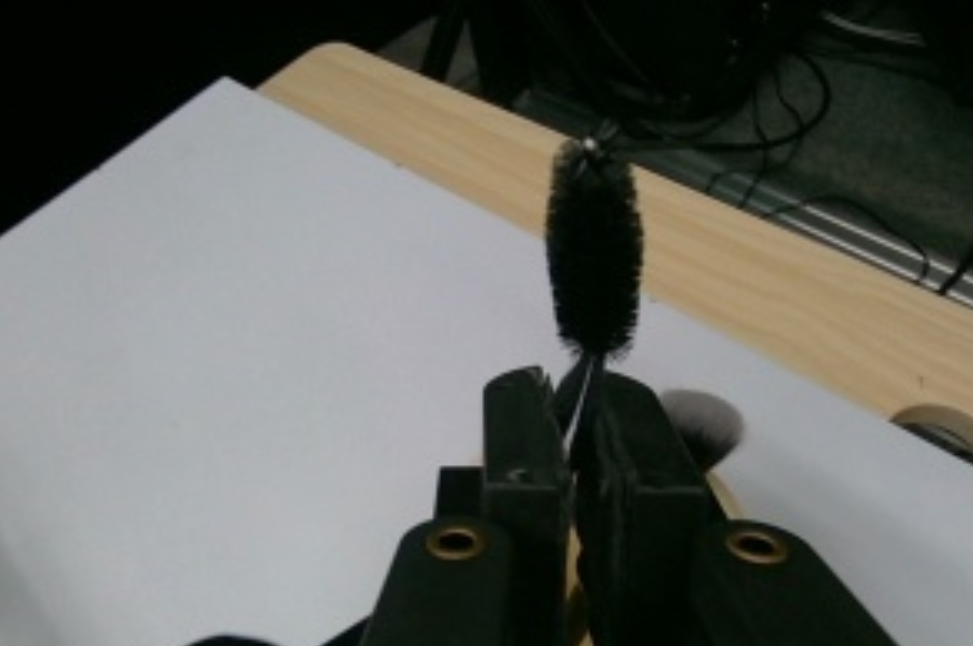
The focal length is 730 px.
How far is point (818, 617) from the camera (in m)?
0.061
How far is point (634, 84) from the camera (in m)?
1.393
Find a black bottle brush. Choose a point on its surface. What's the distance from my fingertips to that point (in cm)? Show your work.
Where the fingertips would meet: at (546, 415), depth ~ 11.2 cm
Black bottle brush: at (594, 264), depth ~ 9.3 cm
Forward = object depth - fingertip depth = 9.3 - 11.2 = -1.9 cm
Right of the fingertips ~ 0.5 cm
Down from the fingertips ~ -2.0 cm
Straight-line distance = sqrt(forward**2 + right**2 + down**2) = sqrt((-1.9)**2 + 0.5**2 + (-2.0)**2) = 2.8 cm
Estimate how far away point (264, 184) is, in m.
0.487
